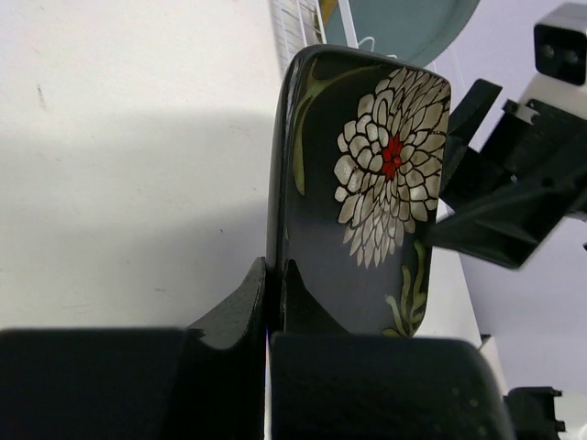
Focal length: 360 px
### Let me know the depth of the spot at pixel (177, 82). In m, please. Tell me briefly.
From the viewpoint of this photo, the spot at pixel (177, 82) is 0.320m away.

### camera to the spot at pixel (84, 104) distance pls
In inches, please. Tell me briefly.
Looking through the camera, the spot at pixel (84, 104) is about 10.0in away.

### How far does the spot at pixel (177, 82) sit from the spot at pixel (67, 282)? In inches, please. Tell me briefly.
Straight-line distance, the spot at pixel (67, 282) to the spot at pixel (177, 82): 7.6in.

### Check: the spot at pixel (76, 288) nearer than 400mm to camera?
Yes

